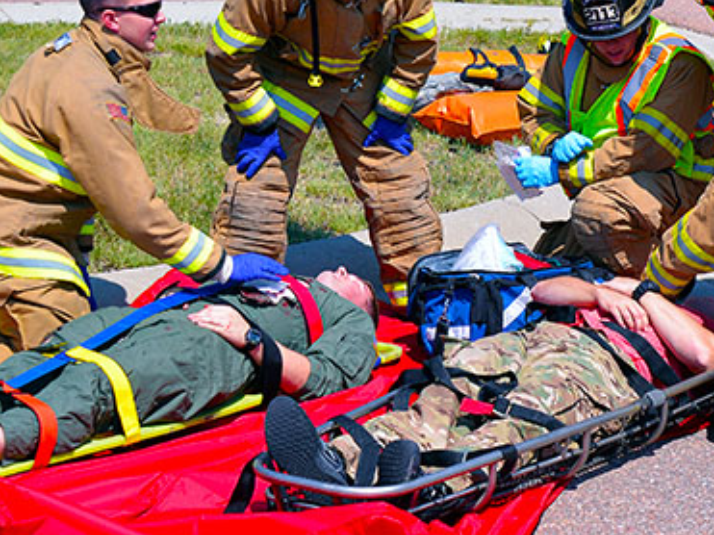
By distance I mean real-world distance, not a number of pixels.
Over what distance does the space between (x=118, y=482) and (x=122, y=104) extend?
4.40 ft

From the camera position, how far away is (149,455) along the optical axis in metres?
4.45

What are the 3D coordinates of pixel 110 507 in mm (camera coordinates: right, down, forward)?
(-718, 699, 4122)

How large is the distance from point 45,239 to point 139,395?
2.73 feet

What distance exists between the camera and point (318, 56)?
5.70 m

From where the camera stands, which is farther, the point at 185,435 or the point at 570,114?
the point at 570,114

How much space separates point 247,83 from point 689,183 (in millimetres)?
1865

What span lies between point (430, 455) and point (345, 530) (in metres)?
0.43

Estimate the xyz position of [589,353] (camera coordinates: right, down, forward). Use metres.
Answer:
(0.76, 0.28, 4.52)

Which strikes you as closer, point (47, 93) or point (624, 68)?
point (47, 93)

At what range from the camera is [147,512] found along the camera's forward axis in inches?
163

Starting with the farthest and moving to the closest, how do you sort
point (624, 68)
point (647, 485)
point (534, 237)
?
point (534, 237) → point (624, 68) → point (647, 485)

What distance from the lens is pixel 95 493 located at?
4171 millimetres

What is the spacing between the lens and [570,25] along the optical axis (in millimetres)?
5447

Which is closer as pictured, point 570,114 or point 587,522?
point 587,522

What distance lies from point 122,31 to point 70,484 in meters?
1.65

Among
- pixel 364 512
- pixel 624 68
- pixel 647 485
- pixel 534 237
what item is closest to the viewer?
pixel 364 512

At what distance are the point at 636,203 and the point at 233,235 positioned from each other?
5.41 feet

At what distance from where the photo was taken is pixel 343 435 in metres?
4.11

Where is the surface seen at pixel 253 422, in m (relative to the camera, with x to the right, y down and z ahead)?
(-0.35, 0.52, 4.75)

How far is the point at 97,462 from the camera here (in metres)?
4.37

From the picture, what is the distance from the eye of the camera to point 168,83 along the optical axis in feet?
30.3

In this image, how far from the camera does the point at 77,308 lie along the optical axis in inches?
197
